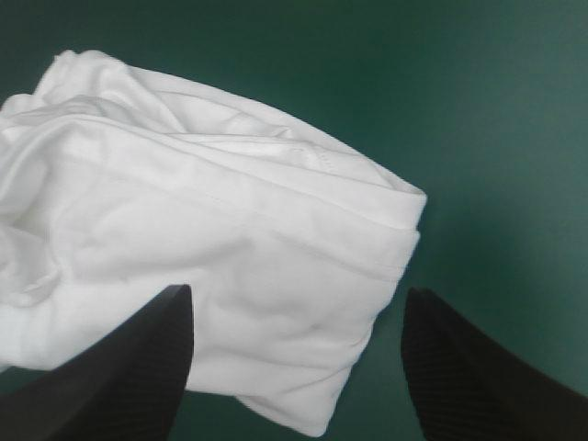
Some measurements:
<question>Should you shift left or right to be lined up with the T-shirt at x=229, y=221?</question>
<answer>left</answer>
<question>What distance along the pointing axis separates the jaws from the T-shirt at x=229, y=221?</question>
<answer>3.4 inches</answer>
